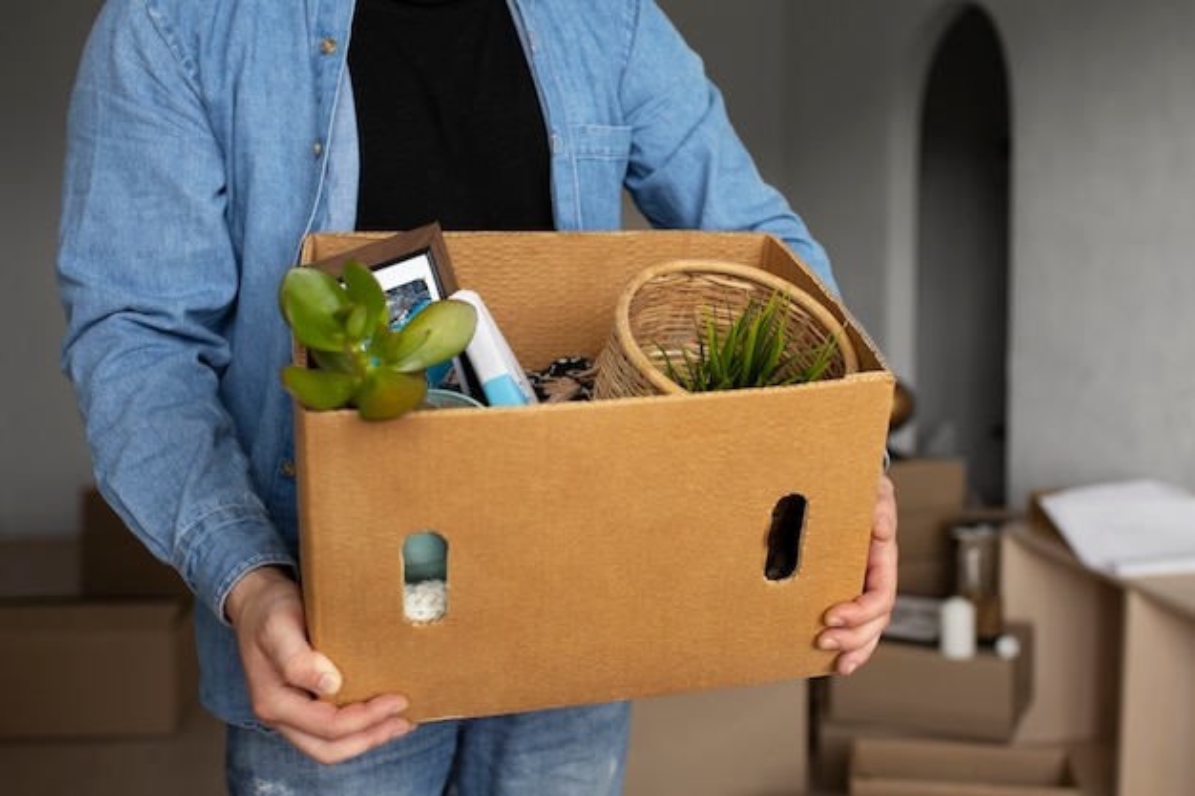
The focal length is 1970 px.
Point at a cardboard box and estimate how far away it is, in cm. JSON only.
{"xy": [588, 506], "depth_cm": 133.6}
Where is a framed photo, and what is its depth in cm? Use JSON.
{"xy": [413, 287], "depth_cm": 149.0}
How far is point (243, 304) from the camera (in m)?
1.67
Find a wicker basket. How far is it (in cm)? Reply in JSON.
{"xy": [686, 308], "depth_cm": 153.3}
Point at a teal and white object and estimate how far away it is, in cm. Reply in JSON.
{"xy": [495, 359], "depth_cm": 143.4}
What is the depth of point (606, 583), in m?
1.38
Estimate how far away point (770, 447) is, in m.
1.35
